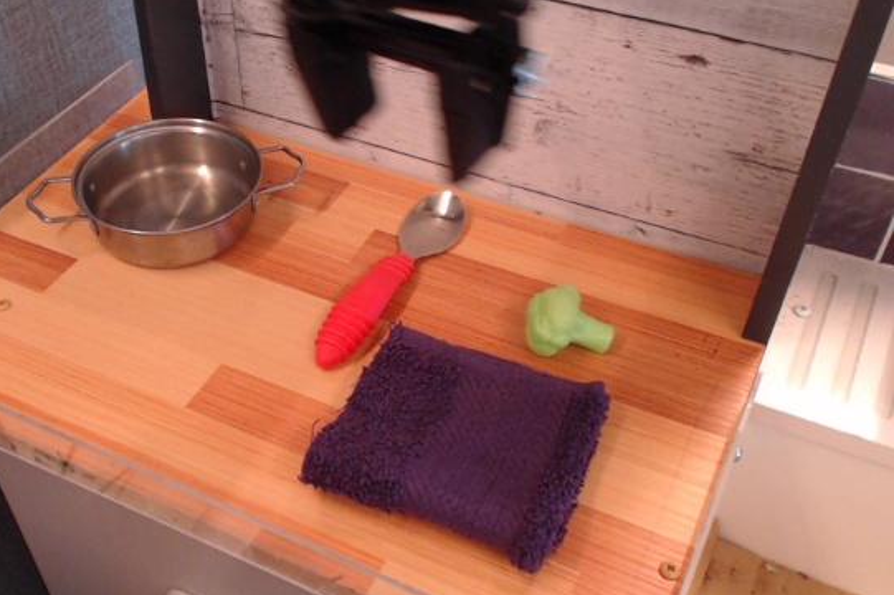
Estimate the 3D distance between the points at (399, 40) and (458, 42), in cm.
2.1
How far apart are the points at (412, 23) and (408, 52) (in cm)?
0.9
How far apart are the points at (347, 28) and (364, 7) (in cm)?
2.8
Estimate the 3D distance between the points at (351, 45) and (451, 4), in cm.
5.5
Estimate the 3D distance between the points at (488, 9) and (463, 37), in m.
0.03
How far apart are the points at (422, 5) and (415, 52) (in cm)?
2.5
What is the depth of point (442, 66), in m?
0.32
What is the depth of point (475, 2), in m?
0.29
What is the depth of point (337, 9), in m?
0.34
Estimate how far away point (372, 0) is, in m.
0.30
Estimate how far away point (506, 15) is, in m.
0.28
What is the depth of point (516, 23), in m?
0.28
